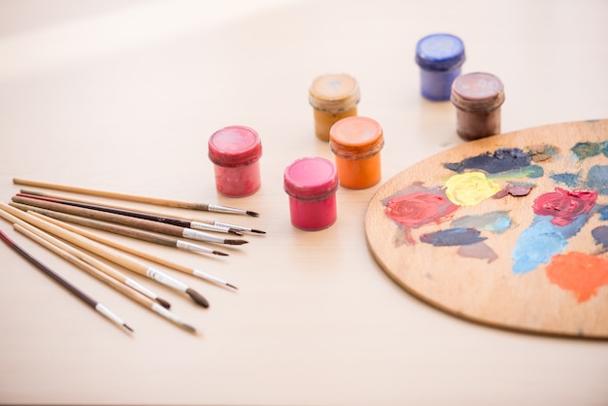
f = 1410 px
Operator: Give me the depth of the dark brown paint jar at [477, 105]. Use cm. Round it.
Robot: Close to 91 cm.
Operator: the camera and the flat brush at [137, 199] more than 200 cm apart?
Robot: no
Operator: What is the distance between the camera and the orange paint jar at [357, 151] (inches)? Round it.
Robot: Estimated at 35 in.
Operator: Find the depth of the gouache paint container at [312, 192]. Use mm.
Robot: That's 848 mm.
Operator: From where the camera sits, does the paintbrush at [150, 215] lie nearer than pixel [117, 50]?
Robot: yes
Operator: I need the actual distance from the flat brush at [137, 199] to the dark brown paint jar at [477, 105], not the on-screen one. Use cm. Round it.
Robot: roughly 23 cm
